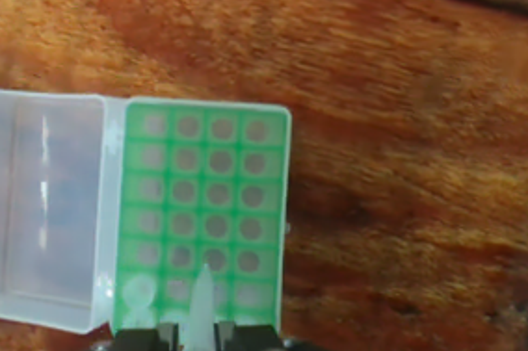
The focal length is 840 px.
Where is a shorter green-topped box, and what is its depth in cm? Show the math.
Pixel: (123, 192)
Edge pixels: (112, 324), (125, 99)
Span in the image = √((125 - 112)² + (324 - 99)²) = 225 px
Real span ≈ 11.4 cm
Depth = focal length · real span / span in the image = 840 · 11.4 / 225 = 42.6 cm
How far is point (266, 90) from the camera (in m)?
0.56
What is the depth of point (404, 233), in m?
0.56
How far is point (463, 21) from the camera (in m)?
0.56
